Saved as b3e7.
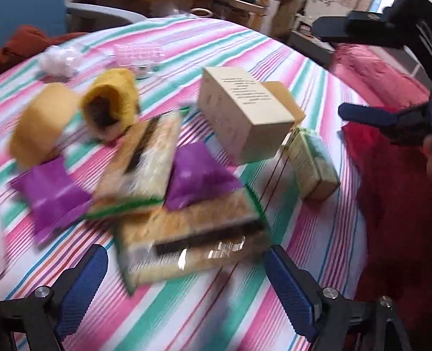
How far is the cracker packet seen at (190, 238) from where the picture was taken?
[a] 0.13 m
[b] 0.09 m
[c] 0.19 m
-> [a]
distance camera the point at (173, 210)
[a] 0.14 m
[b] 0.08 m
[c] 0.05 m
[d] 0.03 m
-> [a]
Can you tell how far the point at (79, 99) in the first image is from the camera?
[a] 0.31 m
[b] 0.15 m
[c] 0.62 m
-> [b]
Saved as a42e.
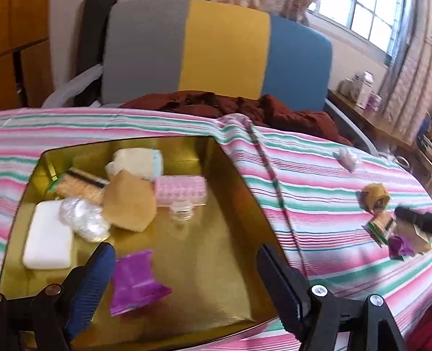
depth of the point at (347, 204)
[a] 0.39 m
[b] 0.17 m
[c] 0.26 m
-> [a]
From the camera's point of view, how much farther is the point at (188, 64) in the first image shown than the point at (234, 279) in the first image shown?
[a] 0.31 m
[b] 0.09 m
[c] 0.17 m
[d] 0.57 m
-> [c]
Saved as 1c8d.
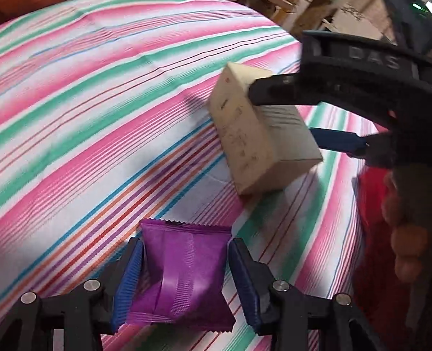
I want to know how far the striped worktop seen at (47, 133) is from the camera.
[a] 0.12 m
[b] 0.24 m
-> [a]
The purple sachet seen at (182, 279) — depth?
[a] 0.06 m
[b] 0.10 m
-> [b]
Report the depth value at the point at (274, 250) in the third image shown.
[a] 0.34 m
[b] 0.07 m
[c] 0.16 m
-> [c]
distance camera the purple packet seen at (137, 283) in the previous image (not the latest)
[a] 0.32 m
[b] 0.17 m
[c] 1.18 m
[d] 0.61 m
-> [b]
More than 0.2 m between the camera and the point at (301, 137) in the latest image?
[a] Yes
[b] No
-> [b]
